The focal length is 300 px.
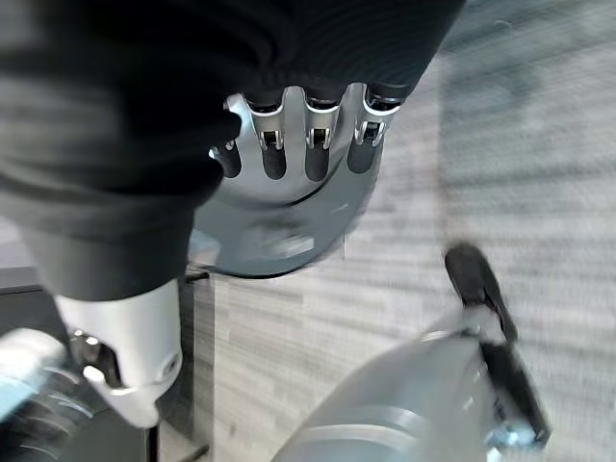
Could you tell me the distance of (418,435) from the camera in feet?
0.525

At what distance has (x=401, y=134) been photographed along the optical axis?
600mm

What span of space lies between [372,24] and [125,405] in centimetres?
13.8

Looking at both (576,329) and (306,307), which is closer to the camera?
(576,329)

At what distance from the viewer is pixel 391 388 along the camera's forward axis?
19.2 cm

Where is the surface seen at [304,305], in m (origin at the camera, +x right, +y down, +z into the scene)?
(0.029, 0.156, 0.783)

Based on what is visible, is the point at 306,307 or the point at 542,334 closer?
the point at 542,334

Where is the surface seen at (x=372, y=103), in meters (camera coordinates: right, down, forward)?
(0.028, -0.050, 0.107)

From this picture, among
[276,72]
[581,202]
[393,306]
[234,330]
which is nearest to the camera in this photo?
[276,72]

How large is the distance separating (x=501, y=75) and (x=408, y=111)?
15.1cm

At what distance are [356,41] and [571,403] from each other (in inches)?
26.19

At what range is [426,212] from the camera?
58.0 cm

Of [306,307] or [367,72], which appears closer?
[367,72]

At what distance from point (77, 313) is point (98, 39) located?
0.061 metres

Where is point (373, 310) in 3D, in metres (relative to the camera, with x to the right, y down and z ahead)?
(0.175, 0.142, 0.660)

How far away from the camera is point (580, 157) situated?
0.446 metres

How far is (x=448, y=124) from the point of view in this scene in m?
0.547

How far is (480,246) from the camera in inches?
20.98

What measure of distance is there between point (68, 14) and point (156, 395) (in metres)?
0.114

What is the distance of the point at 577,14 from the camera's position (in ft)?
1.405

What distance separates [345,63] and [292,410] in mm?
900

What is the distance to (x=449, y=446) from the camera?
17.3cm

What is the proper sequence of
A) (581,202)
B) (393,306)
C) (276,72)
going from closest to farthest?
(276,72) → (581,202) → (393,306)
